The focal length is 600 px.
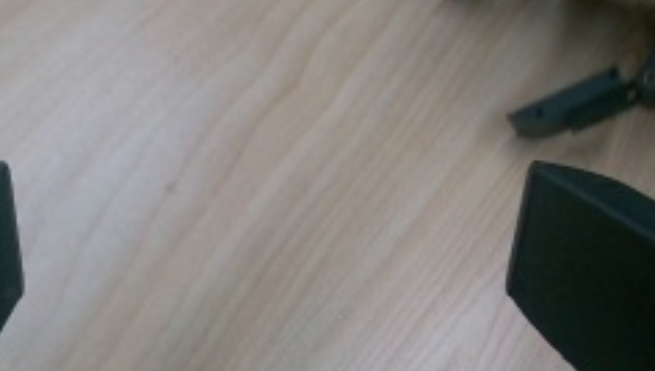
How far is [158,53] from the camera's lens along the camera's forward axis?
0.237 metres

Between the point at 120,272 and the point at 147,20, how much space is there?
111 mm

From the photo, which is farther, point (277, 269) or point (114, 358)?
point (277, 269)

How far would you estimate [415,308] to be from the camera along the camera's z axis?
0.217 meters

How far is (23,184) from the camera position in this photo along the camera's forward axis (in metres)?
0.195

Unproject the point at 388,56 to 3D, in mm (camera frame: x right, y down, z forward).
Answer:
(25, -56, 271)

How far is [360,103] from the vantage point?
0.254 metres

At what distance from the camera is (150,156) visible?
0.214 m

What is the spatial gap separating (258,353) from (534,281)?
0.114 meters

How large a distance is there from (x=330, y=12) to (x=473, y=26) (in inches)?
2.73

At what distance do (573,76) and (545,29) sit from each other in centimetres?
2.8

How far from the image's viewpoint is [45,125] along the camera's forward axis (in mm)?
207

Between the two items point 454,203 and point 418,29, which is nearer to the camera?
point 454,203

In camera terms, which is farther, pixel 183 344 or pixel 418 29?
pixel 418 29

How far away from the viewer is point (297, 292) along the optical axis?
20.7 centimetres

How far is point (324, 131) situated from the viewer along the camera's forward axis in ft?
0.796

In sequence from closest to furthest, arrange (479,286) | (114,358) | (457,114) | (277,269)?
(114,358)
(277,269)
(479,286)
(457,114)

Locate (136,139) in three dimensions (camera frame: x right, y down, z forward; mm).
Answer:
(-71, -17, 216)

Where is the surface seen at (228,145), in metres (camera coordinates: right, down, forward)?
(-0.038, -0.015, 0.226)

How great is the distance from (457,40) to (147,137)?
0.150 meters

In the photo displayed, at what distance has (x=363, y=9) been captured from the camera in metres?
0.281

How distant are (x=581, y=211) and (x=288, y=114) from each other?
16.2 centimetres

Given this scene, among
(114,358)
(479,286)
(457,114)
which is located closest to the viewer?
(114,358)
